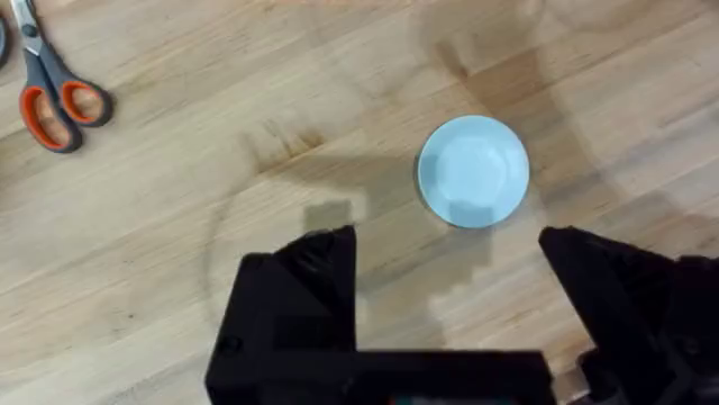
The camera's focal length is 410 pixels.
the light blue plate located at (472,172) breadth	117 mm
